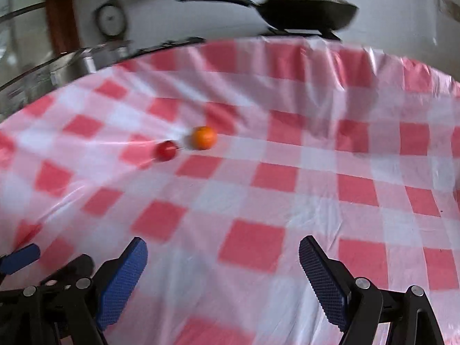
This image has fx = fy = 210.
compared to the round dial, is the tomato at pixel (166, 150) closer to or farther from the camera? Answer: closer
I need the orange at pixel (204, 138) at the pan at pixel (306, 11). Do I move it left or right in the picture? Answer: right
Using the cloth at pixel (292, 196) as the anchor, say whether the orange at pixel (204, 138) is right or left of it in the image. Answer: left
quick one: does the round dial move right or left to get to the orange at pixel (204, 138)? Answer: right
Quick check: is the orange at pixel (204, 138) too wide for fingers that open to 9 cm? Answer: no
